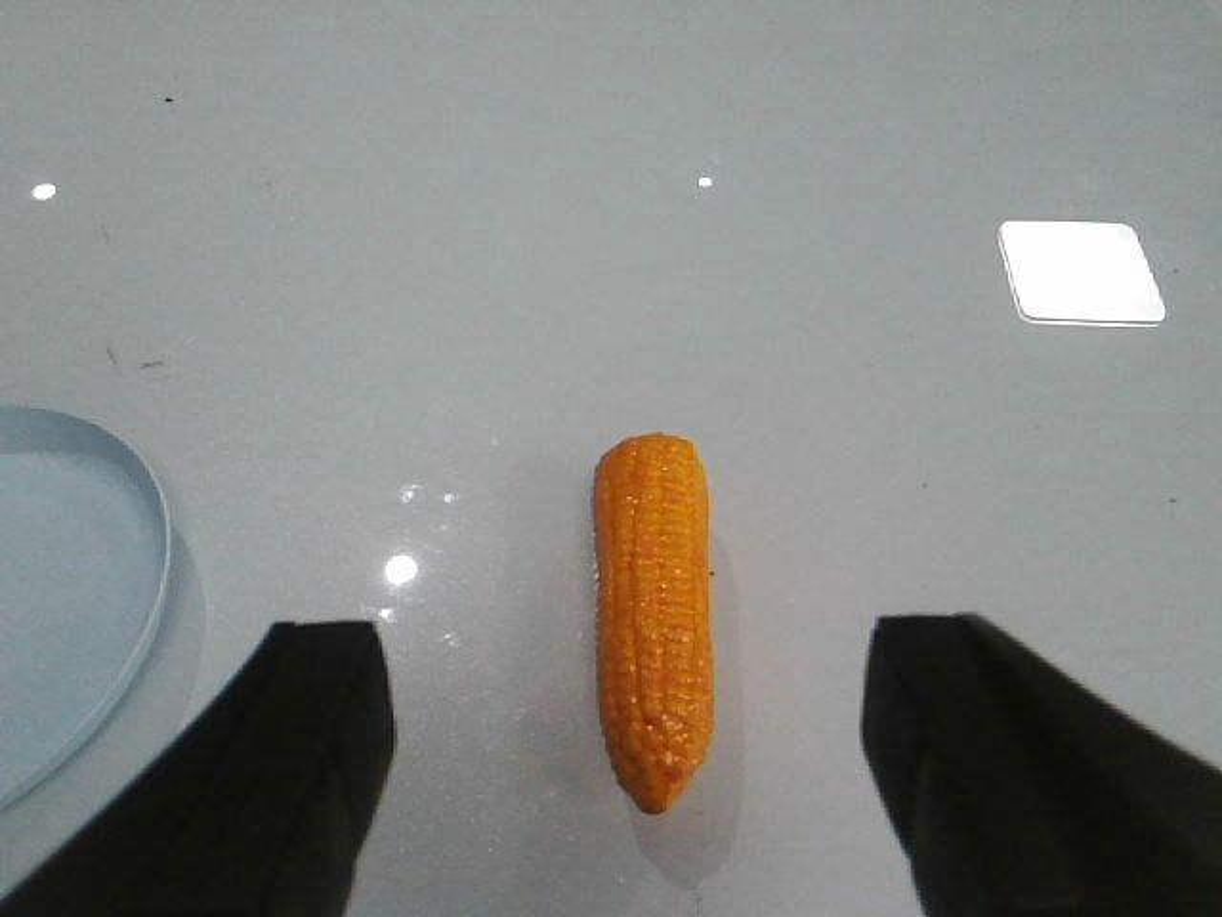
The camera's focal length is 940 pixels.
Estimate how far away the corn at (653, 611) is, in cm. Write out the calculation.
Physical size: about 13.3 cm
Edges: (650, 434), (658, 812)
Apparent size = sqrt((658 - 650)^2 + (812 - 434)^2) = 378 px
Depth = focal length * physical size / apparent size = 940 * 13.3 / 378 = 33.1 cm
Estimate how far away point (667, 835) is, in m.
0.31
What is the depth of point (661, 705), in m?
0.30
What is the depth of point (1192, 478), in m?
0.39
